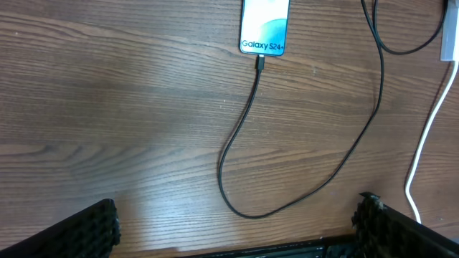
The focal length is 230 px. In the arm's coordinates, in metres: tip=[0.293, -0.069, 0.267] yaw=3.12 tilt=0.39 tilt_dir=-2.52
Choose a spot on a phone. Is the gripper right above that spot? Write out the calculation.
Phone: at (265, 13)
Spot straight below the gripper: (171, 111)
Offset right in the picture ≈ 0.144 m
Offset up in the picture ≈ 0.146 m
Picture right, in the arm's axes = (cos(yaw), sin(yaw)) = (cos(3.12), sin(3.12)) = (-1.000, 0.022)
Picture up, in the arm's axes = (-sin(yaw), cos(yaw)) = (-0.022, -1.000)
Move = offset right * picture right + offset up * picture up = 0.144 * (-1.000, 0.022) + 0.146 * (-0.022, -1.000) = (-0.147, -0.143) m
Target = tip + move = (0.293, -0.069) + (-0.147, -0.143) = (0.146, -0.212) m
Distance to move = sqrt((-0.147)^2 + (-0.143)^2) = 0.205 m
Lined up (within 0.02 m)? 0.205 >= 0.02, so no
